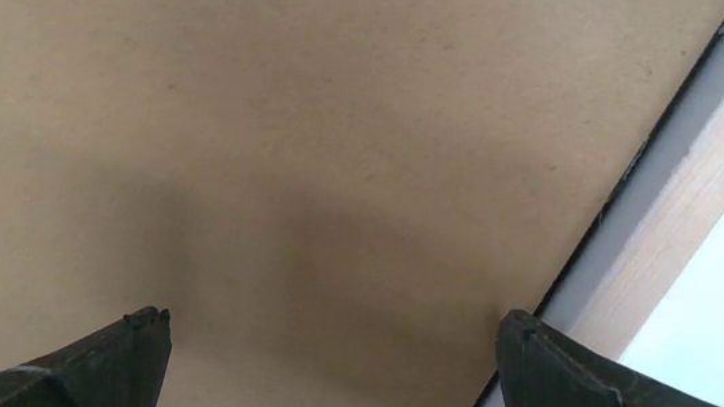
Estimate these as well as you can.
Is the brown backing board at x=284, y=129 leftward or rightward of the gripper?

Left.

Find the distance between the brown backing board at x=284, y=129 and the camera. Answer in inches.

About 5.8 inches.

